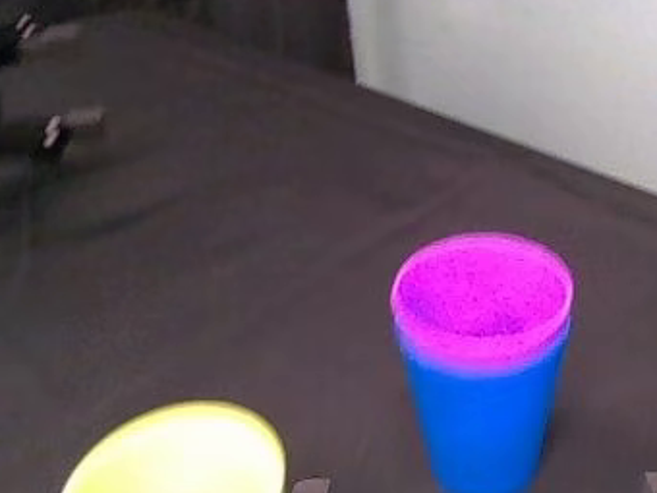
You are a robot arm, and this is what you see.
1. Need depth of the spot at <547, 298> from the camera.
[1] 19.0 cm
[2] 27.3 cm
2
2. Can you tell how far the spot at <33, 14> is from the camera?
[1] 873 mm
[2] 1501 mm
1
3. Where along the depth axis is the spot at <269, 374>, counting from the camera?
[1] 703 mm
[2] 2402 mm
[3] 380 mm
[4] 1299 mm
3
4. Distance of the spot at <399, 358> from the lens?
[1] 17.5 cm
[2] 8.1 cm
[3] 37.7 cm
3
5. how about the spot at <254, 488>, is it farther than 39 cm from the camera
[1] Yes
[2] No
2
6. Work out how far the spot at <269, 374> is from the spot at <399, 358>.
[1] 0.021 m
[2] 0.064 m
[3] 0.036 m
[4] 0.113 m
2
